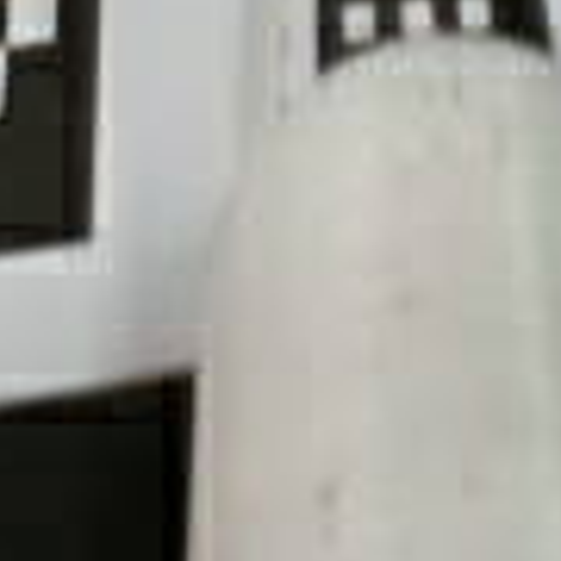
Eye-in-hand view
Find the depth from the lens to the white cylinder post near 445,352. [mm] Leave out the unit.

61

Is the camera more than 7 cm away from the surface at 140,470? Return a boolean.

True

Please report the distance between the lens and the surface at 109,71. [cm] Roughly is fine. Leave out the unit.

13

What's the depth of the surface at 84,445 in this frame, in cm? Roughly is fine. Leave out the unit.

11

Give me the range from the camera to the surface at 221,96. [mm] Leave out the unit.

122

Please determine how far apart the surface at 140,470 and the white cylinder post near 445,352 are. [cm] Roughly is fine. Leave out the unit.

6

